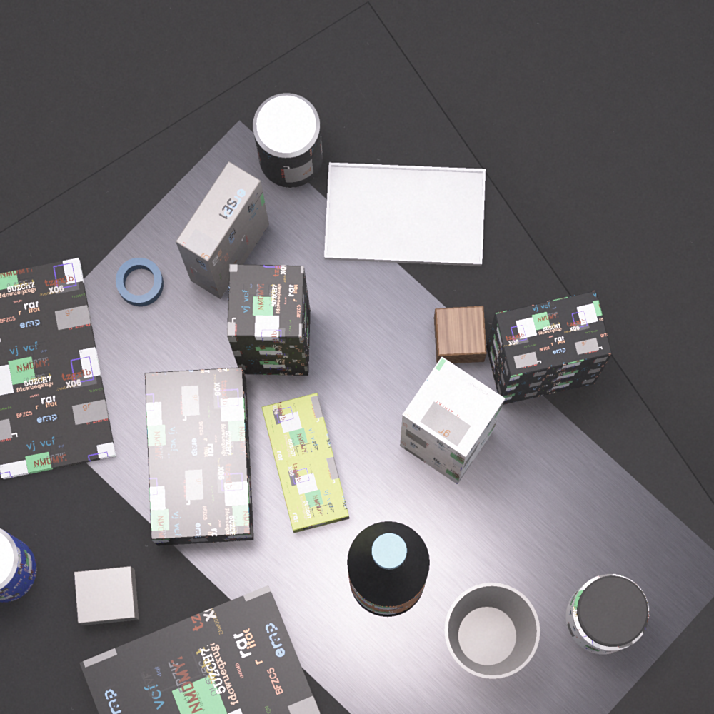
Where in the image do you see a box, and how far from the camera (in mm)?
(450, 420), 1974 mm

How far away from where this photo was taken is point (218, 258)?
6.810 ft

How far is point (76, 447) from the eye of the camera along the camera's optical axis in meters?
2.167

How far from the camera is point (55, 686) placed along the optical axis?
213.5 cm

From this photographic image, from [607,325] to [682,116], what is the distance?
0.305 metres

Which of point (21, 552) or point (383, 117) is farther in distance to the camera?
point (383, 117)

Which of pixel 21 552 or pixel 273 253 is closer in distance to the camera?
pixel 21 552

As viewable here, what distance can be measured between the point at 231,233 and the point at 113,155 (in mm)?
848

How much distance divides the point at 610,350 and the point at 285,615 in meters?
0.426

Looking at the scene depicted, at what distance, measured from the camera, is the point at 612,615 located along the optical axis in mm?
2038

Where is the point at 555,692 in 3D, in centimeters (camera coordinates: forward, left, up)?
(213.0, -19.7, -33.3)

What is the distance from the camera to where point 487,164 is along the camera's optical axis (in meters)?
2.869

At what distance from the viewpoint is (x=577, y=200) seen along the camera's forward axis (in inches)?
112.55

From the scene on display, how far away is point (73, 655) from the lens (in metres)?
2.141

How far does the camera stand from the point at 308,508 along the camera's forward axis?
84.16 inches

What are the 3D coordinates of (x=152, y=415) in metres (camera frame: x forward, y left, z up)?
(2.120, 0.202, -0.058)

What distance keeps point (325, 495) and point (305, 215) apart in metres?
0.297

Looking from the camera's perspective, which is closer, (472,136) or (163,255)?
(163,255)
